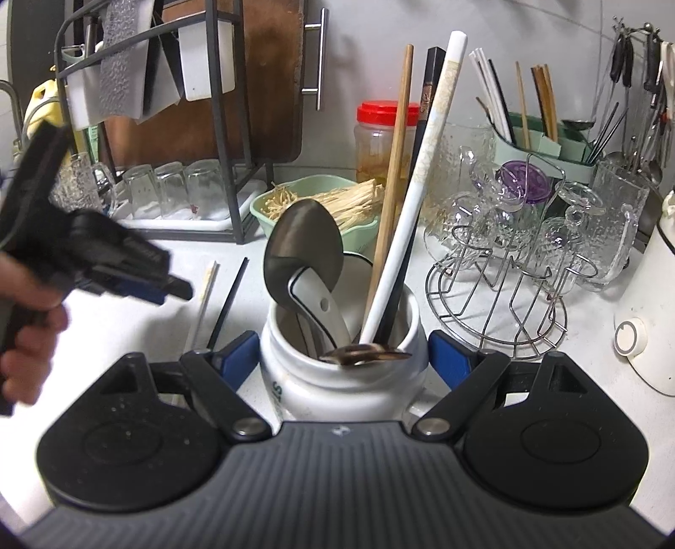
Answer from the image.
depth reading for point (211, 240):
41 cm
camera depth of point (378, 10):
35 cm
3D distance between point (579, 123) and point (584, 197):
20 cm
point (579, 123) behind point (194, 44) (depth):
8 cm
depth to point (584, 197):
26 cm
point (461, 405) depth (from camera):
6 cm
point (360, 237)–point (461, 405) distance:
27 cm
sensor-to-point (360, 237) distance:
33 cm
